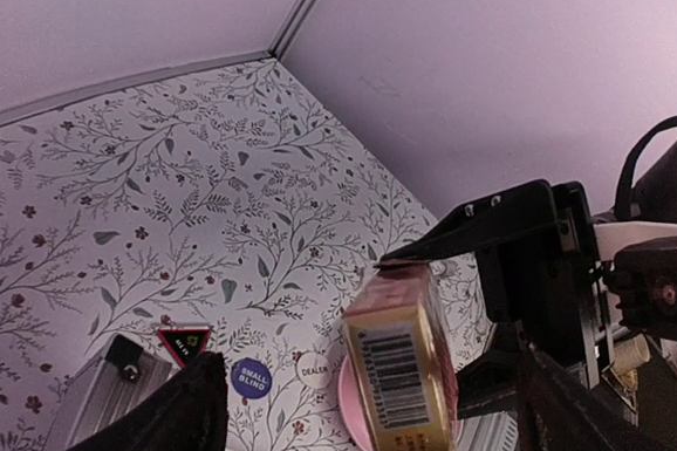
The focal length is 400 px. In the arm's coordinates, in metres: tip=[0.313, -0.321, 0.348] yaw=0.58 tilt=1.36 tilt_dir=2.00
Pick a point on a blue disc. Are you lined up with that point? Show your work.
Blue disc: pixel (251, 375)
Where the gripper would land if lowered vertically: (372, 375)
Gap right in the image ≈ 0.069 m (as if seen from straight overhead; perspective puts the point's pixel left of the landing spot)
Gap up in the image ≈ 0.115 m
Image right, in the arm's axes = (cos(yaw), sin(yaw)) = (cos(0.58), sin(0.58)) = (0.836, 0.548)
Image up, in the arm's axes = (-sin(yaw), cos(yaw)) = (-0.548, 0.836)
Move = gap right · image right + gap up · image up = 0.069 · (0.836, 0.548) + 0.115 · (-0.548, 0.836) = (-0.005, 0.134) m
Target = tip + move = (0.313, -0.321) + (-0.005, 0.134) = (0.308, -0.187) m
Length of the move = √((-0.005)² + 0.134²) = 0.134 m
Lined up (within 0.02 m)? 0.134 ≥ 0.02, so no
